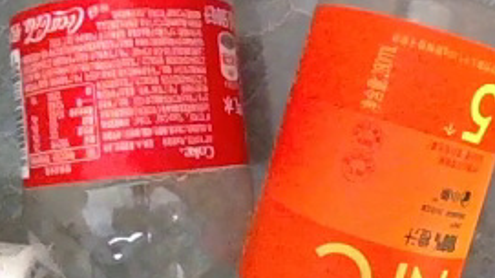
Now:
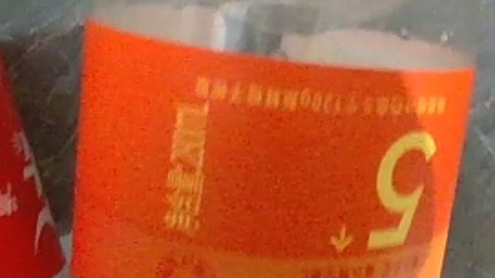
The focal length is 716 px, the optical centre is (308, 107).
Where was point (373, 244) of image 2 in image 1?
[464, 138]
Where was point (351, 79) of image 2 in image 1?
[467, 47]
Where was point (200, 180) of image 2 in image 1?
[385, 84]
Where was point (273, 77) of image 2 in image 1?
[431, 37]
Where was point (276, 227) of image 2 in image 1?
[419, 115]
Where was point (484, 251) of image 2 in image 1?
out of view
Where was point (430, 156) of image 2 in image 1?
out of view
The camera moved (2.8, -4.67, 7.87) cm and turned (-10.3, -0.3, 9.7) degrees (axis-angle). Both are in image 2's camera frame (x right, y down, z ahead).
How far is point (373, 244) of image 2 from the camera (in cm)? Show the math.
Match in image 1: (464, 138)
Lens distortion: small
Without the rotation = (464, 138) rotated by (10.3, 0.3, -9.7) degrees = (462, -18)
Disparity in y = -18 - 244 = -262 px
Pixels from centre = -18 - 107 = -125 px
Depth = (focal length · move down - pixels from centre · move ahead) / disparity = (716 · (-4.67) - (-125) · 7.87) / (-262) = (-3343.72 - (-983.75)) / (-262) = -2359.97 / (-262) = 9.0 cm
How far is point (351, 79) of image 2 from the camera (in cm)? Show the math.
Match in image 1: (467, 47)
Lens distortion: small
Without the rotation = (467, 47) rotated by (10.3, 0.3, -9.7) degrees = (453, -113)
Disparity in y = -113 - 79 = -192 px
Pixels from centre = -113 - 107 = -220 px
Depth = (focal length · move down - pixels from centre · move ahead) / disparity = (716 · (-4.67) - (-220) · 7.87) / (-192) = (-3343.72 - (-1731.4)) / (-192) = -1612.32 / (-192) = 8.4 cm
